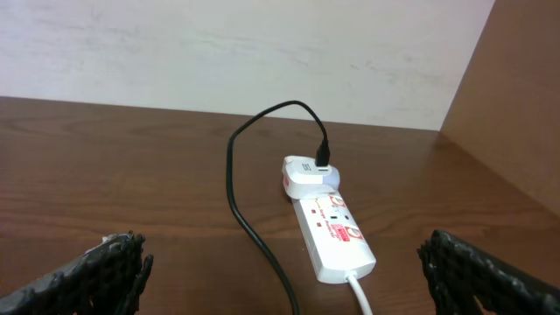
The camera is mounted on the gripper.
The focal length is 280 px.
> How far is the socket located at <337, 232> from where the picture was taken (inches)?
12.3
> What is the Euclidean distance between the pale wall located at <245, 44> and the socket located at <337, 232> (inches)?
15.7
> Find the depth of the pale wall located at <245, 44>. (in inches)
21.4
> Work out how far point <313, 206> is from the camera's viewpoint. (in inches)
13.6
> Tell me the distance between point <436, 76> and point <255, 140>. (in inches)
17.7
